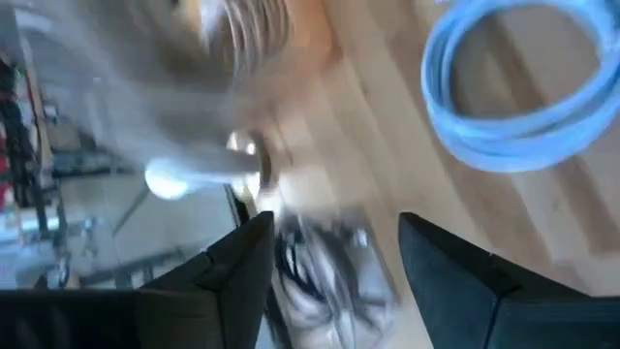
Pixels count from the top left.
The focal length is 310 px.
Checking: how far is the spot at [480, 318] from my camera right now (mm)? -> 66 mm.
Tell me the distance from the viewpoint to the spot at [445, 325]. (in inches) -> 3.1 in.
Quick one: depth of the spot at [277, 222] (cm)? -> 45.4 cm.
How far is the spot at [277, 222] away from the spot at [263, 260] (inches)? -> 14.4 in.
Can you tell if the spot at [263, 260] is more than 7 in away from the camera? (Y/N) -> N.
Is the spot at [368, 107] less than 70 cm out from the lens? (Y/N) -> Y.
